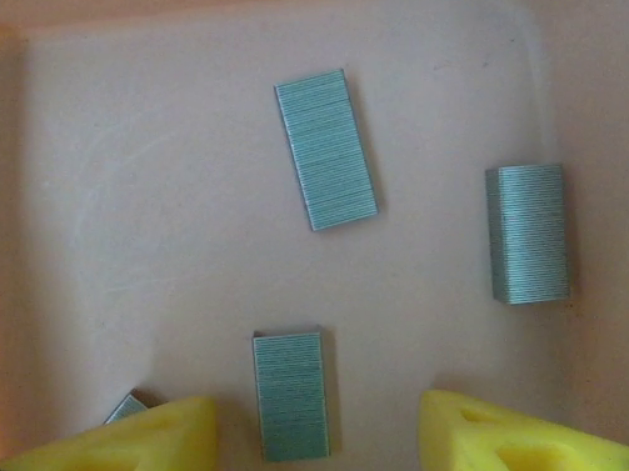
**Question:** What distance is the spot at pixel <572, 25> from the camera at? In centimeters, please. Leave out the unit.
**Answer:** 9.3

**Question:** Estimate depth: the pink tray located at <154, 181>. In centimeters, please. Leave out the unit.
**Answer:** 9.3

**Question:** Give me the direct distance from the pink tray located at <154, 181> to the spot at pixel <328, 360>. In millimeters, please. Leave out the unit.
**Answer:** 48

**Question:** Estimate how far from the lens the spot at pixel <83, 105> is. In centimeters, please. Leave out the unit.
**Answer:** 9.2

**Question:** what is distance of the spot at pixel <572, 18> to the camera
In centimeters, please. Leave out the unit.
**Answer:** 9.3

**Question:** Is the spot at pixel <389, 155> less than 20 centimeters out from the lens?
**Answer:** Yes.

